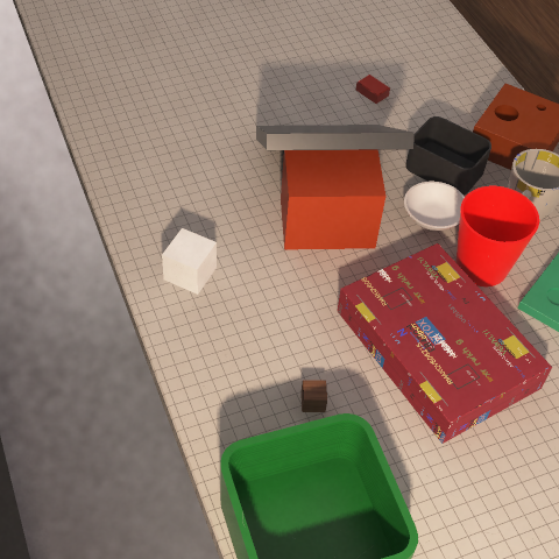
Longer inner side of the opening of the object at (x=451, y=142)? About 0.08 m.
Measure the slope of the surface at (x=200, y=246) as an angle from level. About 0°.
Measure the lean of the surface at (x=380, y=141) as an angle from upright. About 40°.
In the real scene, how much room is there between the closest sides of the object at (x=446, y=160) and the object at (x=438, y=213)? About 0.01 m.
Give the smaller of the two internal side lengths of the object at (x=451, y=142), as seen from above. About 0.06 m.
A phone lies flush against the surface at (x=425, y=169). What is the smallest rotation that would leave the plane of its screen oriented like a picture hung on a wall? About 0°.
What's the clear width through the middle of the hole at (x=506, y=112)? About 0.03 m.
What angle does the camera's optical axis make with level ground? About 52°.
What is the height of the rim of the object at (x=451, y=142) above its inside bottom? About 0.04 m.
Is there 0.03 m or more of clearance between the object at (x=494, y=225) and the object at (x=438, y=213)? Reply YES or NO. NO.
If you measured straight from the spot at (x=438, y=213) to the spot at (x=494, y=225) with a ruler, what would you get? About 0.08 m.
